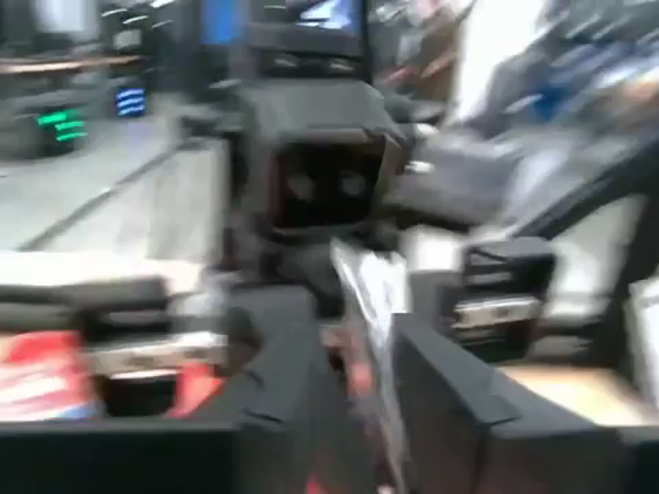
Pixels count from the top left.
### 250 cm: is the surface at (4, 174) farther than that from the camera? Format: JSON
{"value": true}

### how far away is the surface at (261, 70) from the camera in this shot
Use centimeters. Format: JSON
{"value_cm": 19.3}

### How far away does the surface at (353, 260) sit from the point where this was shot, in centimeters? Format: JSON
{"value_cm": 16.7}

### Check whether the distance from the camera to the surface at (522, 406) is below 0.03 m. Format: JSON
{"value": false}

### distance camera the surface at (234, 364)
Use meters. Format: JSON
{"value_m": 0.145}

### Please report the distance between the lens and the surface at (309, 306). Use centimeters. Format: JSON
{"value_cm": 14.4}

